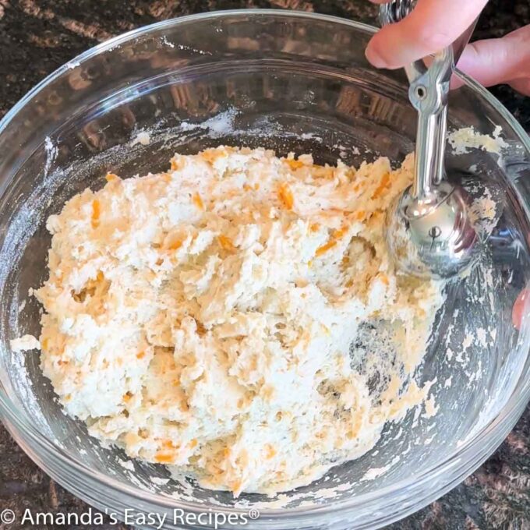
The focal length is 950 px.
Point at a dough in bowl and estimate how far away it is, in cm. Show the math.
Location: (235, 315)
Edge pixels: (45, 309), (432, 321)
Span in the image = sqrt((432 - 45)^2 + (321 - 309)^2) = 387 px
True span: about 18.0 cm
Depth = focal length * true span / span in the image = 950 * 18.0 / 387 = 44.2 cm
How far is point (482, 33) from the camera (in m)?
0.48
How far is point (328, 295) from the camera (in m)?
0.45
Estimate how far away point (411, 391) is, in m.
0.45
